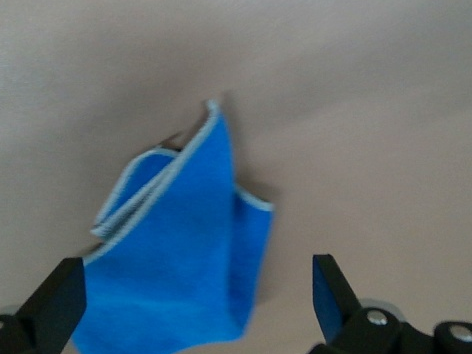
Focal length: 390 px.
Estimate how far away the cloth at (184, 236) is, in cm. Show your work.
True span ≈ 12.3 cm
Edge pixels: (97, 218), (262, 254)
Span in pixels = √((262 − 97)² + (254 − 218)²) = 169 px
Distance from the camera = focal length × true span / span in pixels = 390 × 12.3 / 169 = 28.4 cm
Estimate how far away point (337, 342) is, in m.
0.093
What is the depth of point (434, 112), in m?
0.260
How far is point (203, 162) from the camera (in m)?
0.254
